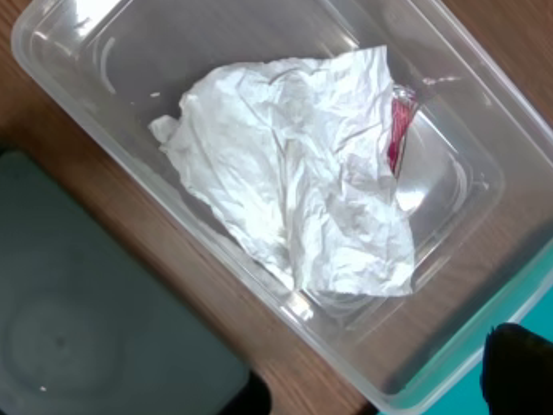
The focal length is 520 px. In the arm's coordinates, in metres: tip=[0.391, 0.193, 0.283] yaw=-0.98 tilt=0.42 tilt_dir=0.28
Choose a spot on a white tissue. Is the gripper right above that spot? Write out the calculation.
White tissue: at (277, 138)
Going straight down, the gripper lands at: (183, 188)
Gap right in the picture ~ 0.060 m
Gap up in the picture ~ 0.037 m
Picture right, in the arm's axes = (cos(yaw), sin(yaw)) = (cos(-0.98), sin(-0.98)) = (0.557, -0.830)
Picture up, in the arm's axes = (-sin(yaw), cos(yaw)) = (0.830, 0.557)
Move = gap right * picture right + gap up * picture up = 0.060 * (0.557, -0.830) + 0.037 * (0.830, 0.557) = (0.064, -0.029) m
Goal = tip + move = (0.391, 0.193) + (0.064, -0.029) = (0.455, 0.164) m
Length of the move = sqrt(0.064**2 + (-0.029)**2) = 0.070 m
Lined up (within 0.02 m)? 0.070 >= 0.02, so no
